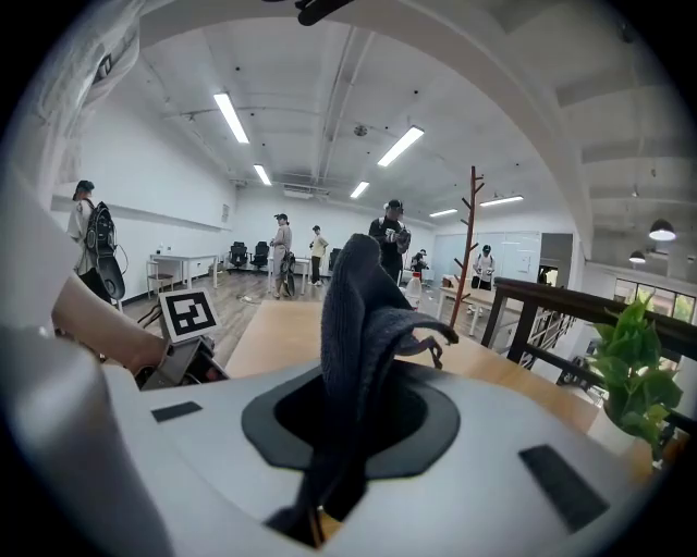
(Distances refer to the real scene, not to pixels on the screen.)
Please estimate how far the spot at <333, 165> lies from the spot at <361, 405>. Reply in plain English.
Around 5.29 metres.

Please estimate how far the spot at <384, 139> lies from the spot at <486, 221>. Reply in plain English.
Around 3.83 metres.

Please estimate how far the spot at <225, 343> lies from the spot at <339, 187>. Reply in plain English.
Around 5.45 metres.

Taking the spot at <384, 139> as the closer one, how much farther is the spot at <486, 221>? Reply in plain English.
The spot at <486, 221> is 1.16 metres farther back.

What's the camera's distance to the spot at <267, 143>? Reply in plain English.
Around 2.94 metres.

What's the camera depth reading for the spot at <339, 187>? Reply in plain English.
Looks like 5.26 metres.

